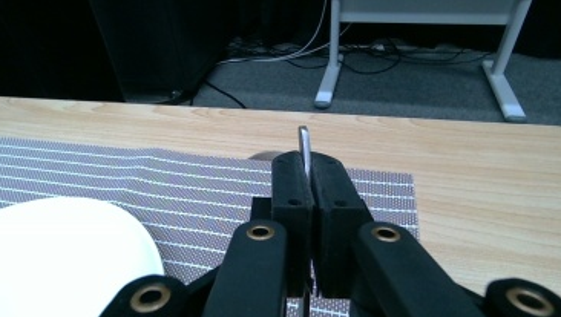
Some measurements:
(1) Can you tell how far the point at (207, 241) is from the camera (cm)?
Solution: Approximately 22.1 cm.
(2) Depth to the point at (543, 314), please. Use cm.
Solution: Approximately 5.3 cm.
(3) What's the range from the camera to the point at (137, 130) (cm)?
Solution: It's roughly 32.6 cm from the lens.
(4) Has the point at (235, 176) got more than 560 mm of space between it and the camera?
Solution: no
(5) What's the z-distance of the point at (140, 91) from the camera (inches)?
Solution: 57.4 in.
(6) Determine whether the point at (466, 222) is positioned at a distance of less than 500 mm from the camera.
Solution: yes
